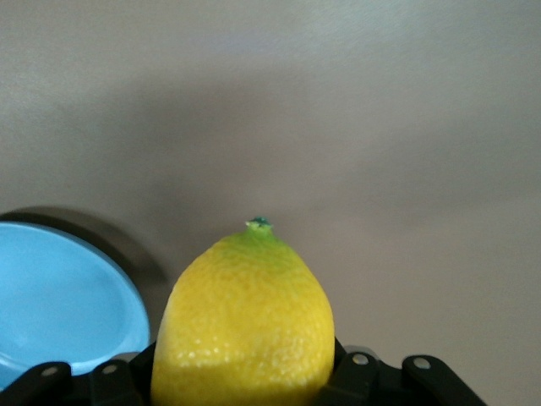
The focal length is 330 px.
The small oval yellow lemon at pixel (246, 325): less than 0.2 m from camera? Yes
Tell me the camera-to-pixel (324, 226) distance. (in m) 0.288 m
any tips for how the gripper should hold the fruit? grip it gently but firmly around the middle so it doesn't slip or get bruised.
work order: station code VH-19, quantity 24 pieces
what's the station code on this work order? VH-19
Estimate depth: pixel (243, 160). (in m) 0.262 m
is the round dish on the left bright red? no, it's light blue
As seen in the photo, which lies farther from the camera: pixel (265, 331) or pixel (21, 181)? Pixel (21, 181)
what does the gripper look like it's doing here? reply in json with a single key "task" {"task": "picking up or moving the fruit"}
